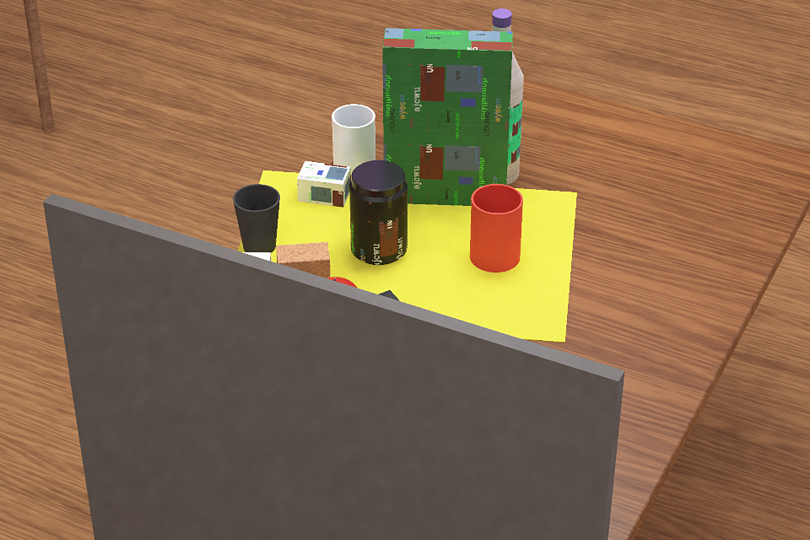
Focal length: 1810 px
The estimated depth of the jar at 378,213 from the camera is 2.72 m.
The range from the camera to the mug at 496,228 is 2.72 m.
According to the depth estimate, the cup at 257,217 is 2.75 m from the camera.
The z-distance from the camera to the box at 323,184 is 2.89 m.
